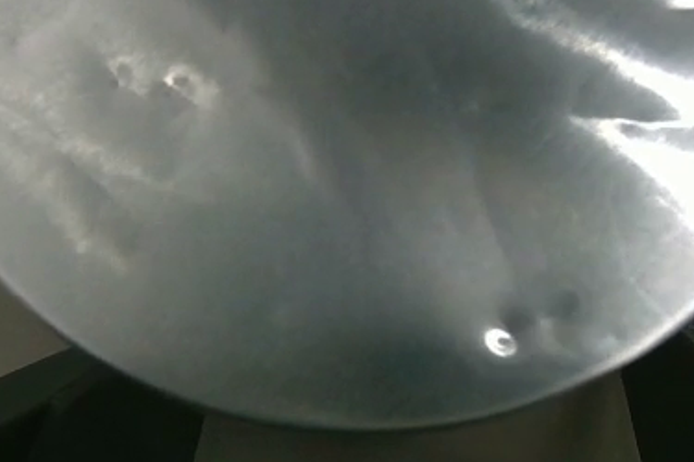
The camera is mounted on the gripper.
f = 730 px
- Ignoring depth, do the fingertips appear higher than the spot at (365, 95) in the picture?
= no
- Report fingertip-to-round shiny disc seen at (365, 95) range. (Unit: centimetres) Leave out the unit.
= 8.7
